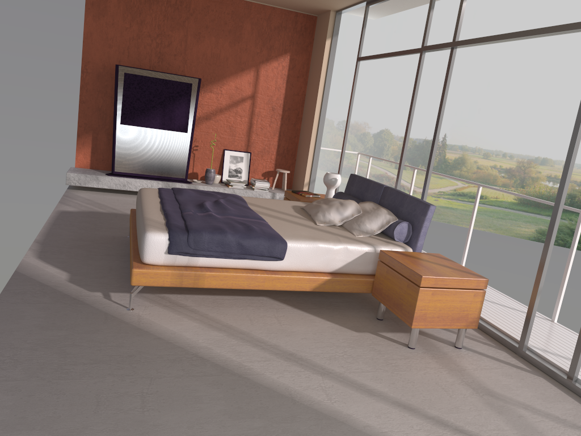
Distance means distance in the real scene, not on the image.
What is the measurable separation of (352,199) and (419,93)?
65.0ft

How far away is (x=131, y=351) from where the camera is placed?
2999 mm

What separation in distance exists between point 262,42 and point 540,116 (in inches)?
703

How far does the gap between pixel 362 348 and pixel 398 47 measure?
2245cm

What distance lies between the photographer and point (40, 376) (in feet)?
8.54

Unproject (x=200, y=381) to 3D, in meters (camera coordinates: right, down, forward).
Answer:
(-0.50, 0.90, 2.78)

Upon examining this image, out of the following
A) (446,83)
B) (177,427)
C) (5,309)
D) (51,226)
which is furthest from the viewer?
(51,226)

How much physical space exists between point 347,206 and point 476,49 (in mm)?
20635

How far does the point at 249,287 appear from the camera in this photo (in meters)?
3.80

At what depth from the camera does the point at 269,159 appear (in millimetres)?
8513

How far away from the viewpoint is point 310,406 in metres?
2.70

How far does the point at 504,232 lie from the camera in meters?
22.9

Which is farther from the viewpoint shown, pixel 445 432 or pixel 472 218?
pixel 472 218

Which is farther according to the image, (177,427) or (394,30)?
(394,30)

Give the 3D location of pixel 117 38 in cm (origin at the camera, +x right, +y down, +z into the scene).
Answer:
(-255, -263, 740)

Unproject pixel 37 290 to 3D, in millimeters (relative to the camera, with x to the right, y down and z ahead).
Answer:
(-1838, 529, 3650)

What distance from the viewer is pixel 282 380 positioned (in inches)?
115

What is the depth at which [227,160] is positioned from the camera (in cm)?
827

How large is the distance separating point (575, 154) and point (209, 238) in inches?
103

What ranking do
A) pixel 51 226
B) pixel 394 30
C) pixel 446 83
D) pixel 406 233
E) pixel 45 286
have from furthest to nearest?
pixel 394 30
pixel 51 226
pixel 446 83
pixel 406 233
pixel 45 286

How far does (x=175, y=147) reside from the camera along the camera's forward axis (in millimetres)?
7559

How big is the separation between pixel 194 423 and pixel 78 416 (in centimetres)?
54

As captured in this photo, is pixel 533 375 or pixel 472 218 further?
pixel 472 218
